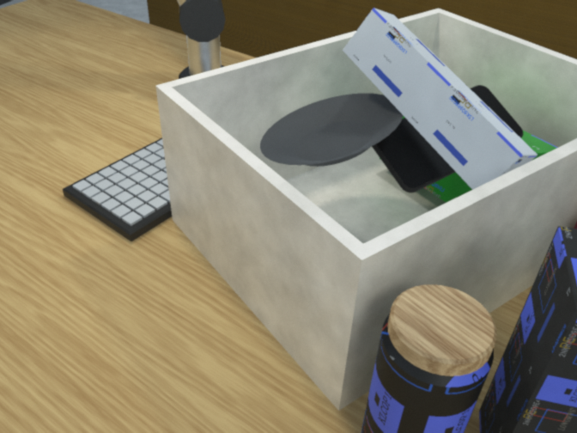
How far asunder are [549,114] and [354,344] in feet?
1.309

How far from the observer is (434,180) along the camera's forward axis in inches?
21.86

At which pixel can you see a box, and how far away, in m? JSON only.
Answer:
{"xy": [436, 100], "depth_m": 0.513}

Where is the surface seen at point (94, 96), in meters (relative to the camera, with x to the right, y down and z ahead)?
(-0.311, -0.191, 0.891)

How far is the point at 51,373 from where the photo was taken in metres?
0.487

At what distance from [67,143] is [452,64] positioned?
53.0 cm

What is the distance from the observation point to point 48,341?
513 mm

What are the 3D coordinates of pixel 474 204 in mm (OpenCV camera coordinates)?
(134, -8, 417)

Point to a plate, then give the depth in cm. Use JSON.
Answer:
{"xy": [331, 130], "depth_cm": 59.2}

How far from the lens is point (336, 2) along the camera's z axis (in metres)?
1.204

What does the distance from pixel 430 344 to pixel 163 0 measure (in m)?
1.396

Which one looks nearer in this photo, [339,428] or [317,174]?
[339,428]

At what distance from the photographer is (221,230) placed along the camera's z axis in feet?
1.782

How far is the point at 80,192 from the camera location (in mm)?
668

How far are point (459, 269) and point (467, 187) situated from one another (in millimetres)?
197

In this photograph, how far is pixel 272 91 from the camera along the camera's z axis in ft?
2.064

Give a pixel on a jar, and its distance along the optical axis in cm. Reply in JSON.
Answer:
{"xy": [430, 362], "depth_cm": 33.4}

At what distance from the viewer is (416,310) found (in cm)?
36.0

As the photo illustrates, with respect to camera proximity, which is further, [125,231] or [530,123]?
[530,123]
